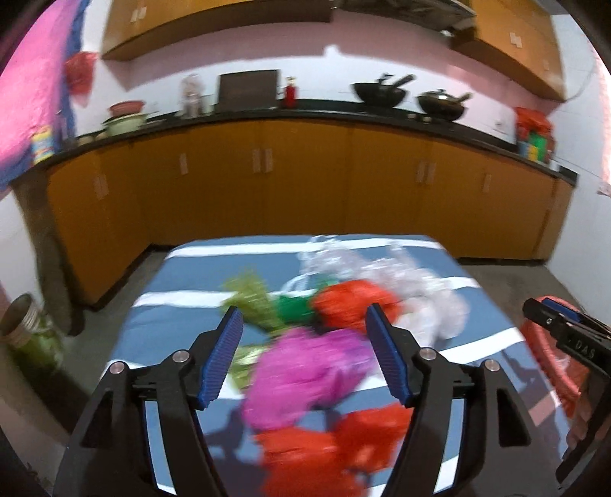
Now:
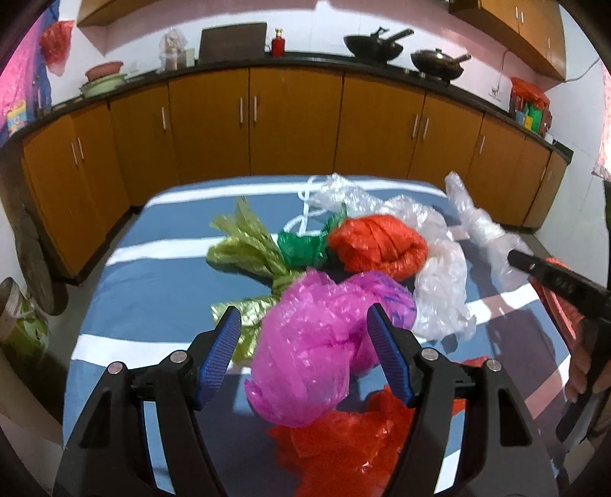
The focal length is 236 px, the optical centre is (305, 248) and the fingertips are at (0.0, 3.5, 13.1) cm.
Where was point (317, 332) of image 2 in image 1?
[300, 371]
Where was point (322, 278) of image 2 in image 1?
[308, 331]
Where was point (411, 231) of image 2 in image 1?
[383, 293]
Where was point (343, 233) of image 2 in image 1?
[322, 299]
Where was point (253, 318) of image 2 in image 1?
[252, 359]
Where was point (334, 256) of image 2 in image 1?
[318, 315]
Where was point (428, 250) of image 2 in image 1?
[401, 308]
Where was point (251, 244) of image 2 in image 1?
[255, 301]
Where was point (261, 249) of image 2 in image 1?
[262, 305]
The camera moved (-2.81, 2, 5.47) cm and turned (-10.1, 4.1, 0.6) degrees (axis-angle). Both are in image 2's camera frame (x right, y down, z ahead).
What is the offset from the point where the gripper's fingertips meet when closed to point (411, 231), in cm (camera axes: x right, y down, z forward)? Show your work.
In image 1: (383, 293)
Lens distortion: small
With the camera's turn undone = (383, 293) rotated by (10.1, -4.1, -0.6) degrees = (364, 250)
Disparity in x = 364 − 411 = -47 px
Pixels from centre = 364 − 305 = 59 px
Depth = (focal length × move right − pixels from centre × move ahead) / disparity = (236 × (-2.81) − 59 × 5.47) / (-47) = (-663.16 − 322.73) / (-47) = -985.89 / (-47) = 21.0 cm
Right of the camera ≈ 10.2 cm
Down from the camera ≈ -1.6 cm
From the fingertips = (right, down, depth) − fingertips = (10.2, -1.6, 21.0) − (0.0, 3.5, 13.1) = (10.2, -5.1, 7.9) cm
If I closed now, would that point be between the fingertips? no
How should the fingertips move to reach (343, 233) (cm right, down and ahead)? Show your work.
In image 1: (322, 299)
Lens distortion: small
With the camera's turn undone = (322, 299) rotated by (10.1, -4.1, -0.6) degrees = (305, 256)
Disparity in x = 305 − 343 = -38 px
Pixels from centre = 305 − 305 = 0 px
Depth = (focal length × move right − pixels from centre × move ahead) / disparity = (236 × (-2.81) − 0 × 5.47) / (-38) = (-663.16 − 0) / (-38) = -663.16 / (-38) = 17.5 cm
Right of the camera = (x − centre x) × depth / focal length = (343 − 305) × 17.5 / 236 = 2.8 cm
Down from the camera = (y − centre y) × depth / focal length = (233 − 248) × 17.5 / 236 = -1.1 cm
From the fingertips = (right, down, depth) − fingertips = (2.8, -1.1, 17.5) − (0.0, 3.5, 13.1) = (2.8, -4.6, 4.4) cm
If I closed now, would that point be between the fingertips? no
